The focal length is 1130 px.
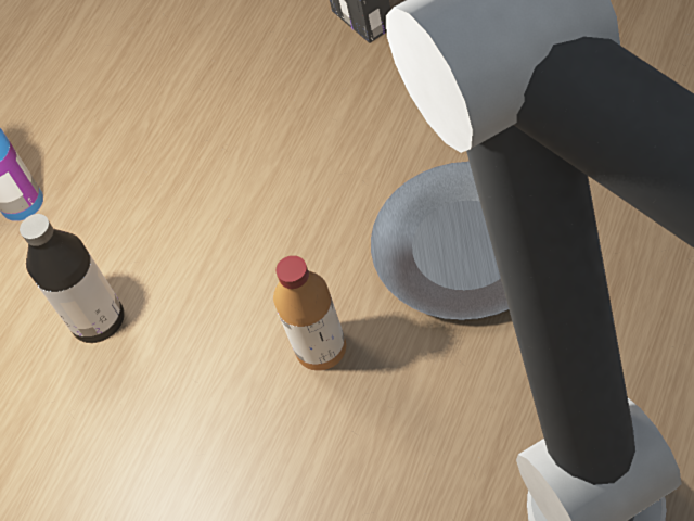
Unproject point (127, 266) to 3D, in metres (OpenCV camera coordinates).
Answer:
(-0.254, 0.007, 1.306)

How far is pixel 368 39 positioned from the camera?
4.704 ft

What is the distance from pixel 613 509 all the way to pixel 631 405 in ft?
0.292

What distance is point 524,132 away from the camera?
0.673m

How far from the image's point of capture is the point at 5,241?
53.44 inches

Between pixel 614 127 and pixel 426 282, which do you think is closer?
pixel 614 127

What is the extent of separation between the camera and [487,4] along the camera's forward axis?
62.5 cm

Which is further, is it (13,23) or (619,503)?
(13,23)

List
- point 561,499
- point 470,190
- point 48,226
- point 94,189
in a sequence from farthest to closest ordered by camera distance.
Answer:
1. point 94,189
2. point 470,190
3. point 48,226
4. point 561,499

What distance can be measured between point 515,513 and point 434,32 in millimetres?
590

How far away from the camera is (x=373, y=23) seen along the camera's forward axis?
1.418m

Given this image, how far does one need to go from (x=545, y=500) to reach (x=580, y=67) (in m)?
0.461

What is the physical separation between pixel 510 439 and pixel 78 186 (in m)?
0.623

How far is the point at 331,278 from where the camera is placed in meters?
1.251

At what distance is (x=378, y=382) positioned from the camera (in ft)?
3.837

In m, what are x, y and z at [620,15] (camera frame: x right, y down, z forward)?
(0.339, -0.302, 1.395)

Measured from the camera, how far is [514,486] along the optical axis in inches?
42.66
